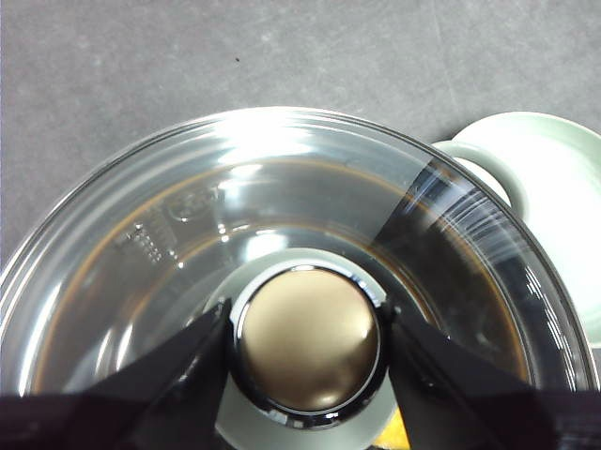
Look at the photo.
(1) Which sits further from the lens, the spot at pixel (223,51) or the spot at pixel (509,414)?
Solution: The spot at pixel (223,51)
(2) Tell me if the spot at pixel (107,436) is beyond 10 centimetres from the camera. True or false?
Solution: False
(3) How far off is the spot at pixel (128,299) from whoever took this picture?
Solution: 21.1 centimetres
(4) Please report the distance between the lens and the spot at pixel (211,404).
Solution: 11.2 centimetres
